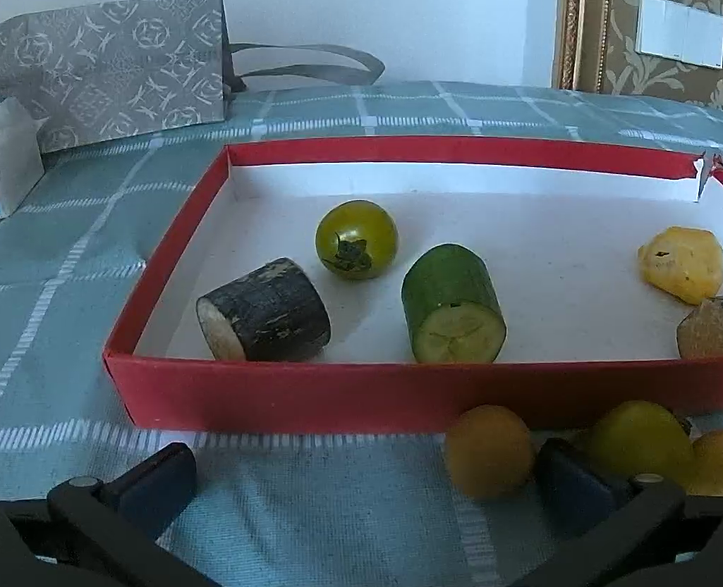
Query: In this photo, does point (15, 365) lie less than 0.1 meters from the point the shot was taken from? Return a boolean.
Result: False
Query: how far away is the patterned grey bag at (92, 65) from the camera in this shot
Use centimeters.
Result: 38.8 centimeters.
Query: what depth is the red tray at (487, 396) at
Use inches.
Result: 5.9 inches.
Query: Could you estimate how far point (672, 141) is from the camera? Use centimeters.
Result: 44.2 centimeters.
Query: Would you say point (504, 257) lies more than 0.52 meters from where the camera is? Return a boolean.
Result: False
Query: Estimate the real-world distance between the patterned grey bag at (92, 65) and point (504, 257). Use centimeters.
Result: 38.1 centimeters.
